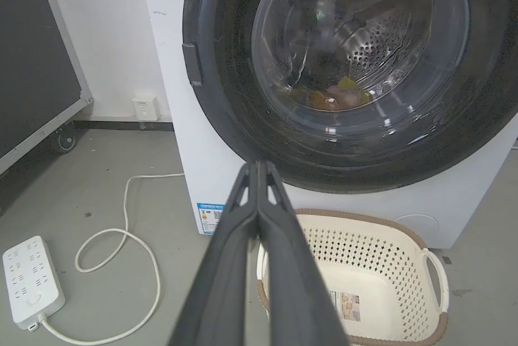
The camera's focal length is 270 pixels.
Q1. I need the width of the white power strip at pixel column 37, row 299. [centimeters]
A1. 10.8 cm

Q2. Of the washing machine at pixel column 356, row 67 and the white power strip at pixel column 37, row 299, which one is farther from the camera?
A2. the white power strip

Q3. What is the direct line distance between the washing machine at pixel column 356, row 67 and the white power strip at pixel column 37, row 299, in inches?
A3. 31.7 in

